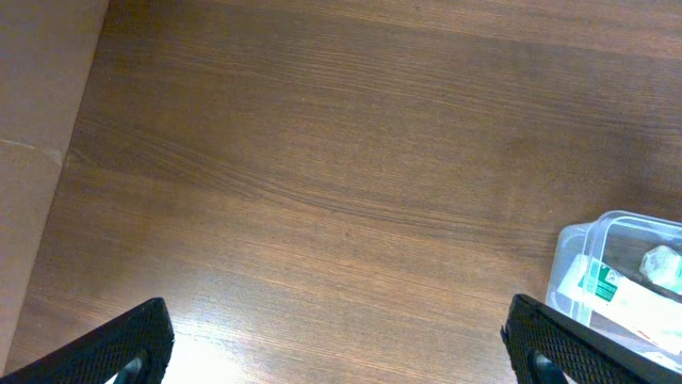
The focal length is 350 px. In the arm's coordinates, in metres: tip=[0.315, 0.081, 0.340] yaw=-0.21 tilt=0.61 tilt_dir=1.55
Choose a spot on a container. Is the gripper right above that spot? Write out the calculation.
Container: pixel (614, 240)
Where the gripper would land: (376, 258)
Offset right in the picture ≈ 0.282 m
Offset up in the picture ≈ 0.025 m
Picture right, in the arm's axes = (cos(yaw), sin(yaw)) = (cos(-0.21), sin(-0.21)) = (0.978, -0.208)
Picture up, in the arm's axes = (-sin(yaw), cos(yaw)) = (0.208, 0.978)
Move = offset right × picture right + offset up × picture up = 0.282 × (0.978, -0.208) + 0.025 × (0.208, 0.978) = (0.281, -0.034) m
New position = tip + move = (0.315, 0.081) + (0.281, -0.034) = (0.596, 0.047) m
Distance to move = √(0.281² + (-0.034)²) = 0.283 m
Lined up (within 0.02 m)? 0.283 ≥ 0.02, so no
